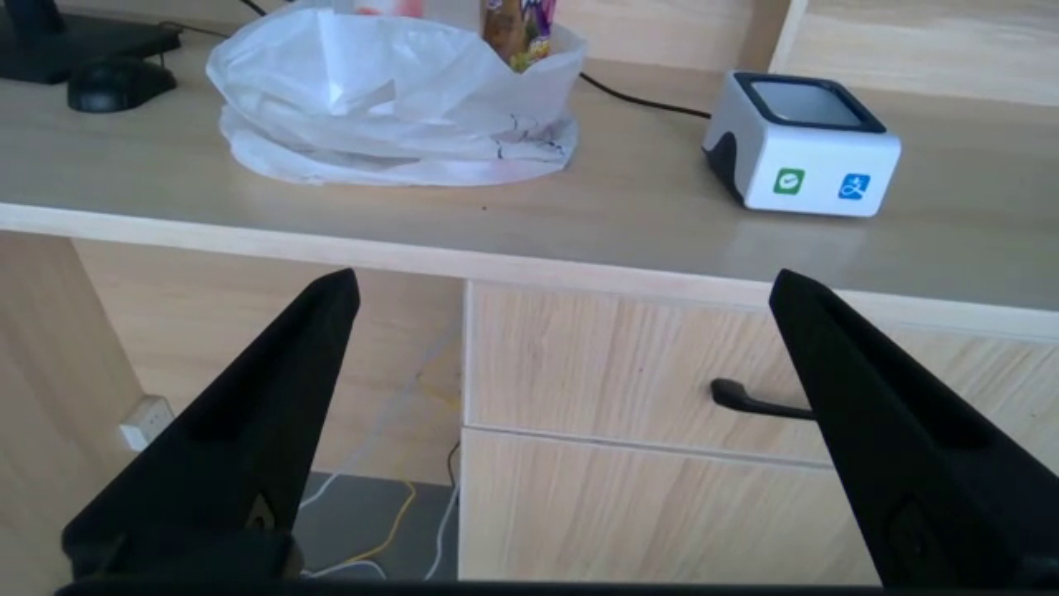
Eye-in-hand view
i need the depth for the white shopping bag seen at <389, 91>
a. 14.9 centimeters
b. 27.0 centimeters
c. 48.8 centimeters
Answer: b. 27.0 centimeters
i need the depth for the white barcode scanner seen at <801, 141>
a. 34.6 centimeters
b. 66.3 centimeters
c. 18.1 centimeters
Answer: a. 34.6 centimeters
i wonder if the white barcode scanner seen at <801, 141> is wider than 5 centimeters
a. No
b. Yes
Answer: b. Yes
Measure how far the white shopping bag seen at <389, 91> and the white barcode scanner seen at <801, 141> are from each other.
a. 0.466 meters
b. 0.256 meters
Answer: b. 0.256 meters
